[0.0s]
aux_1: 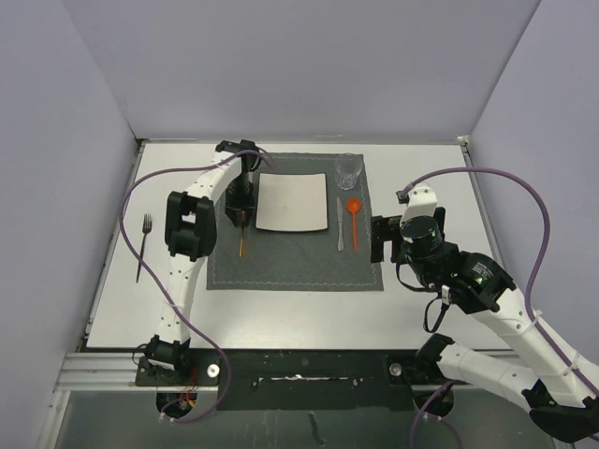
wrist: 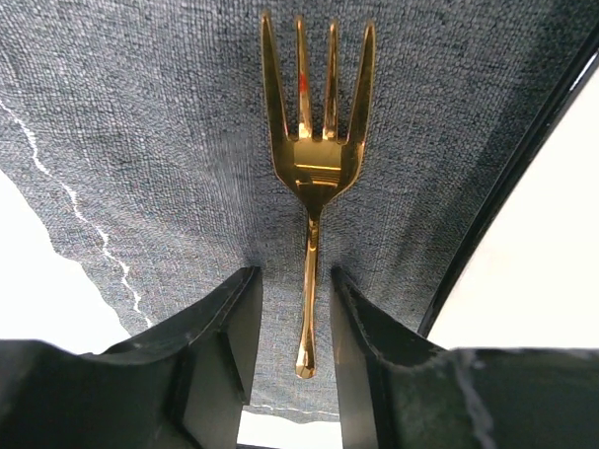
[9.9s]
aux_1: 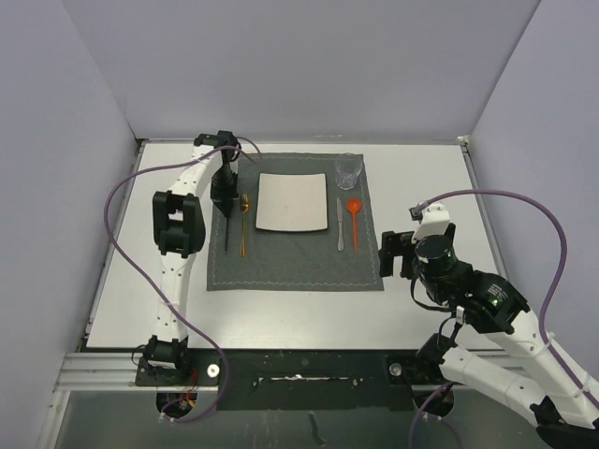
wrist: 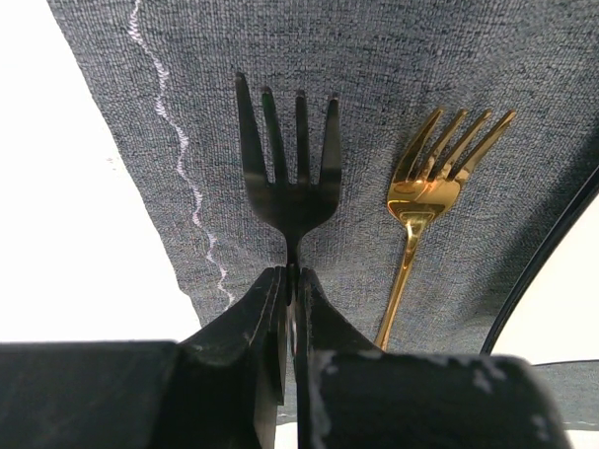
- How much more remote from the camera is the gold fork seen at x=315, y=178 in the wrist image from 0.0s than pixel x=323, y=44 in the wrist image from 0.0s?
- by 2.6 cm
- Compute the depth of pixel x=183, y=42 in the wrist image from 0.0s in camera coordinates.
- Pixel x=183, y=42 in the wrist image from 0.0s sits about 8.4 cm away.
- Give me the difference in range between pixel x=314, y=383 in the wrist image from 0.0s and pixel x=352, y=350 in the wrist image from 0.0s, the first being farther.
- About 17.4 cm further away.
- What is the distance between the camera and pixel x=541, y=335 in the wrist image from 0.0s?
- It's roughly 13.8 cm from the lens.
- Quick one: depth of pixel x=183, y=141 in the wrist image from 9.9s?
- Depth: 11.8 cm.
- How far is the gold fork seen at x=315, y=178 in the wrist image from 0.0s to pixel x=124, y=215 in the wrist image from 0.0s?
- 7.0 cm
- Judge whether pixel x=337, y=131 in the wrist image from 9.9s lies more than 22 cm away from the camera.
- no
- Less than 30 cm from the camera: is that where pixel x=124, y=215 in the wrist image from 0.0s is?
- yes
